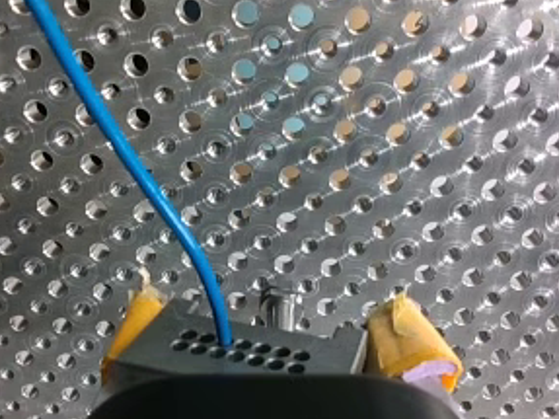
How far is pixel (476, 205) from pixel (304, 190)?
A: 0.034 meters B: 0.069 meters
B
What's the distance to pixel (476, 205) from the camera position?
A: 0.054 meters B: 0.504 meters C: 0.240 meters D: 0.114 meters
C
For this image, determine the depth of pixel (404, 260).
A: 0.547 meters B: 0.251 meters C: 1.191 meters
B
checking depth order, pixel (552, 394) or pixel (111, 80) nearer the camera?
A: pixel (552, 394) B: pixel (111, 80)
B
